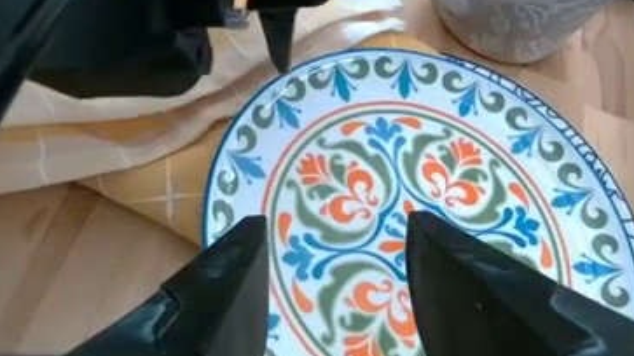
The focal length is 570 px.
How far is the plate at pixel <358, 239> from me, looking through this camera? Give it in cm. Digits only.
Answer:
25.9
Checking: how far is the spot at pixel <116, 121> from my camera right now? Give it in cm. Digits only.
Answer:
23.6
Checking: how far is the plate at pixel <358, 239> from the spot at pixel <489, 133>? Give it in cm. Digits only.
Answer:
9.7
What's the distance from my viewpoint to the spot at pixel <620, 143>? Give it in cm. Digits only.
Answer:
35.3
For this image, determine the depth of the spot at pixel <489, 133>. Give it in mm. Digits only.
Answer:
301
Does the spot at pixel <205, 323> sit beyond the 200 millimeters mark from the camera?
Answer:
no
